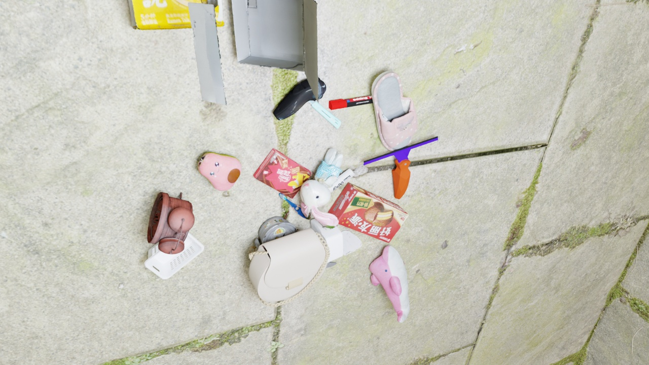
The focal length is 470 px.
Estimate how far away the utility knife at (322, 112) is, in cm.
116.9
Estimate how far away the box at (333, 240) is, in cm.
134.0
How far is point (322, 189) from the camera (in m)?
1.155
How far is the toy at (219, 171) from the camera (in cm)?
109.5
